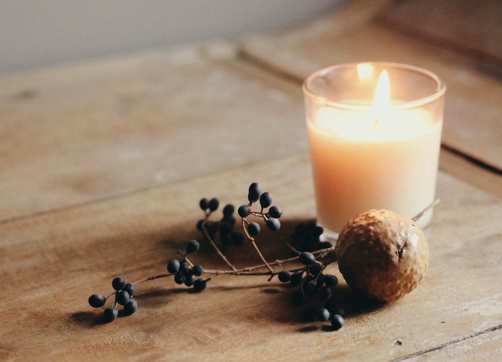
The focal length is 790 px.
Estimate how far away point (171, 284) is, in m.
0.387
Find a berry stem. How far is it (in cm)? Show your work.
Location: (248, 272)
Edges: (204, 271), (304, 268)
Span in pixels = sqrt((304 - 204)**2 + (271 - 268)**2) = 100 px
Physical span ~ 4.9 cm
Depth = focal length * physical span / span in pixels = 790 * 4.9 / 100 = 38.7 cm
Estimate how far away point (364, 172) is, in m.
0.389
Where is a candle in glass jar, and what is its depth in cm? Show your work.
Location: (373, 157)
Edges: (314, 183), (441, 126)
Span in pixels = sqrt((441 - 314)**2 + (183 - 126)**2) = 139 px
Physical span ~ 6.8 cm
Depth = focal length * physical span / span in pixels = 790 * 6.8 / 139 = 38.6 cm
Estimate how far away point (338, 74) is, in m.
0.422
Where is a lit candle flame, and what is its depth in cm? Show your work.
Location: (382, 95)
Edges: (375, 126), (386, 70)
Span in pixels = sqrt((386 - 375)**2 + (126 - 70)**2) = 57 px
Physical span ~ 2.8 cm
Depth = focal length * physical span / span in pixels = 790 * 2.8 / 57 = 38.8 cm
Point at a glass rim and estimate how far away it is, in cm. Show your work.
Location: (368, 107)
Edges: (302, 88), (445, 87)
Span in pixels = sqrt((445 - 302)**2 + (88 - 87)**2) = 143 px
Physical span ~ 6.9 cm
Depth = focal length * physical span / span in pixels = 790 * 6.9 / 143 = 38.1 cm
